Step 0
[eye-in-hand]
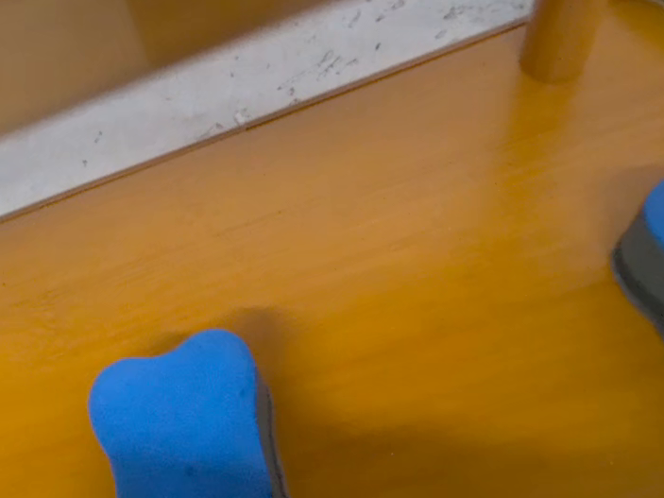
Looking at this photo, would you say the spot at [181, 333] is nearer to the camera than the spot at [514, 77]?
yep
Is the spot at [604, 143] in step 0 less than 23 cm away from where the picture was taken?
yep
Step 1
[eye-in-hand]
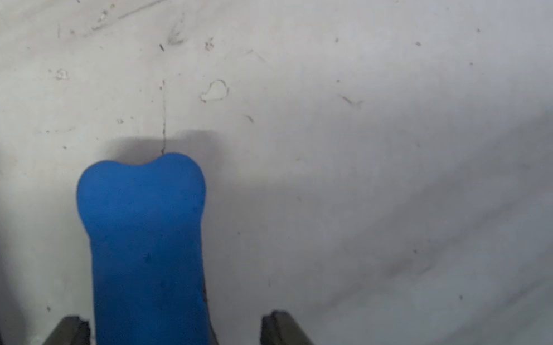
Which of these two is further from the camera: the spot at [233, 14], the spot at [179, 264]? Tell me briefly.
I'd go with the spot at [233, 14].
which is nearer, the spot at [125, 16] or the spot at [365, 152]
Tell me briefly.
The spot at [125, 16] sits closer.
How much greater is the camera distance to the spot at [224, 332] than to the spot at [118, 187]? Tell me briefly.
Roughly 2.7 cm farther from the camera.
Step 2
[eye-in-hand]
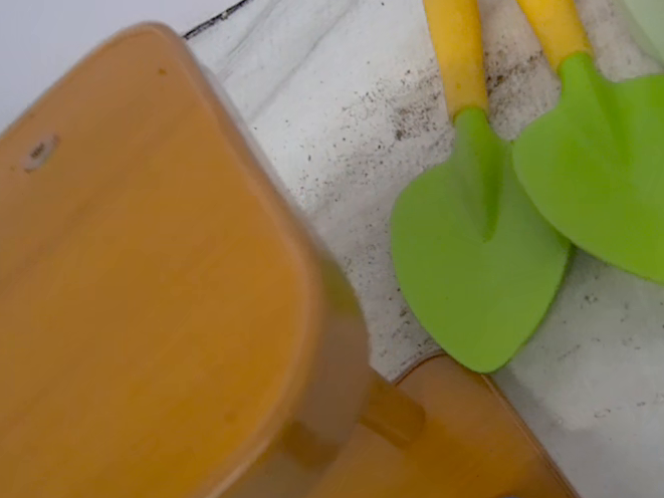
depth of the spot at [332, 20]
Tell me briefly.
The depth is 38.5 cm.
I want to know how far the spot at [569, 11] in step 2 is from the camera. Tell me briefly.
I'd say 26.0 cm.
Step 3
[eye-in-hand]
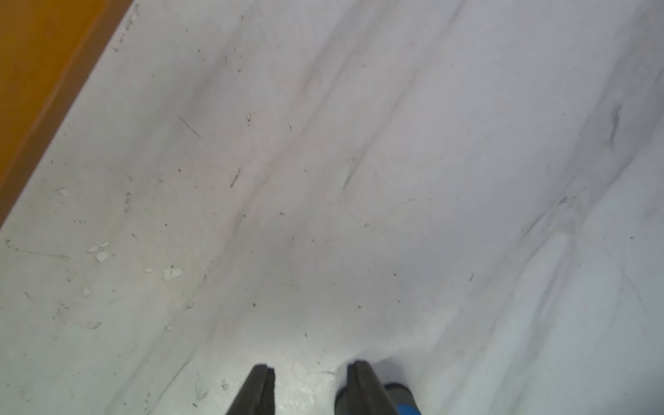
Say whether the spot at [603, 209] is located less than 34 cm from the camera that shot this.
yep
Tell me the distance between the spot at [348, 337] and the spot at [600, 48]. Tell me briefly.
Around 18.5 cm.
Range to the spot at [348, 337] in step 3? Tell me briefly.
The camera is 14.6 cm from the spot at [348, 337] in step 3.
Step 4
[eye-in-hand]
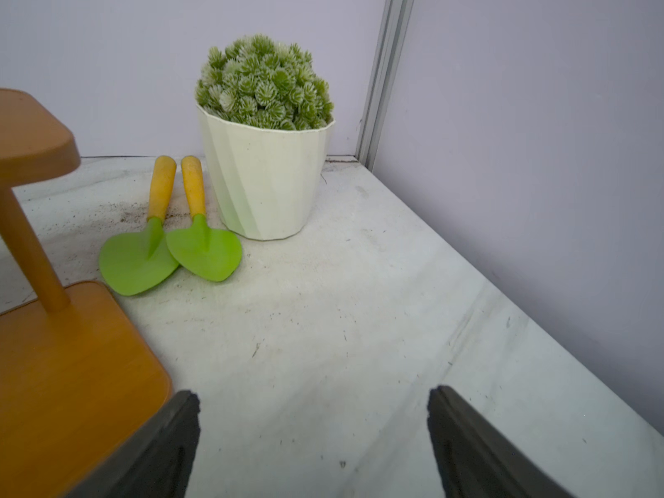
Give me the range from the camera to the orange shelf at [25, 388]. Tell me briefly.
Roughly 15.2 cm.
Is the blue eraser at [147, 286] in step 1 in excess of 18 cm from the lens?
nope
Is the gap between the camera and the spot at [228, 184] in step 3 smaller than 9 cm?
nope
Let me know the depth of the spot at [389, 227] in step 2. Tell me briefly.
I'd estimate 28.2 cm.
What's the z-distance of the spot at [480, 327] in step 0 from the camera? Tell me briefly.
Its depth is about 15.9 cm.
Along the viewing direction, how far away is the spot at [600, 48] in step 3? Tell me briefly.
The spot at [600, 48] in step 3 sits about 16.0 cm away.
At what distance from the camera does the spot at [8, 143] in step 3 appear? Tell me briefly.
About 13.0 cm.
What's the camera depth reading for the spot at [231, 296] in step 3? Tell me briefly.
Looks like 14.3 cm.
